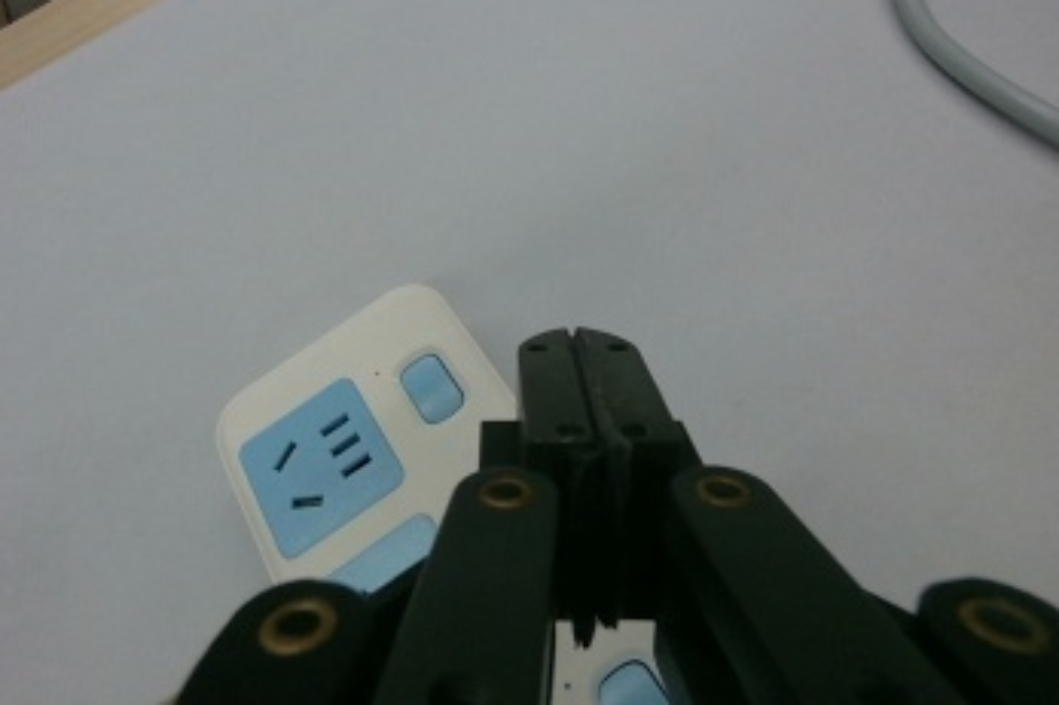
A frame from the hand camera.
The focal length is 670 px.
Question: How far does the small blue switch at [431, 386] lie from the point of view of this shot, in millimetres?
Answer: Approximately 164 mm.

